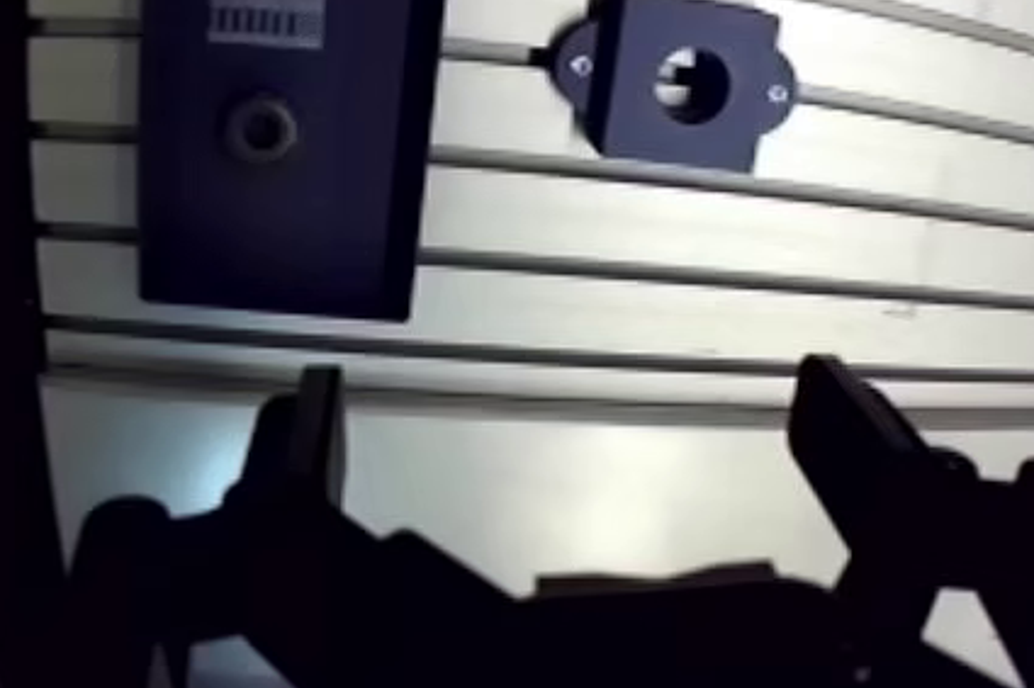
- To bring the dark housing horizontally closer to the bearing, is moving it leftward in the image the wrong way?
1. no 2. yes
- 1
- If a robot planned a grasp for the bearing assuming it was the size of the dark housing, would it underestimate or overestimate the object's width?
1. underestimate 2. overestimate
- 2
- If the dark housing were moved to the other side of the bearing, which way would it travel in the picture, right or left?
1. right 2. left
- 2
